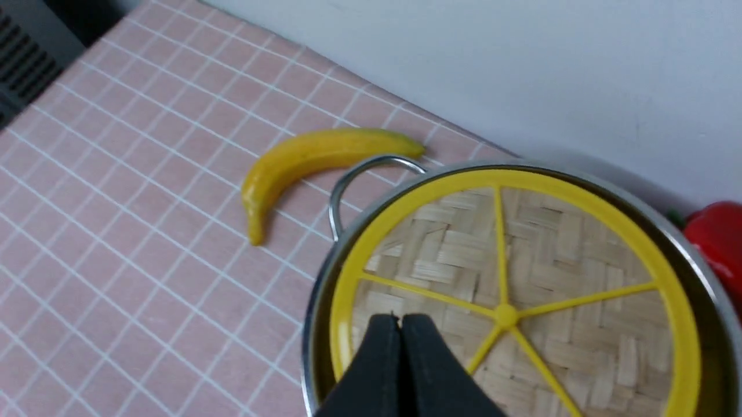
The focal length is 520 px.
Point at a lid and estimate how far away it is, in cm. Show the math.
Pixel: (501, 252)
Opposite edges: (336, 287), (686, 297)
Span in the image = √((686 − 336)² + (297 − 287)²) = 350 px
True span ≈ 20.8 cm
Distance from the camera = focal length × true span ÷ span in the image = 520 × 20.8 ÷ 350 = 30.9 cm
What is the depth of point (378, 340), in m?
0.102
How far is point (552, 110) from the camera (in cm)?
41.4
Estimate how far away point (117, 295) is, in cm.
52.3
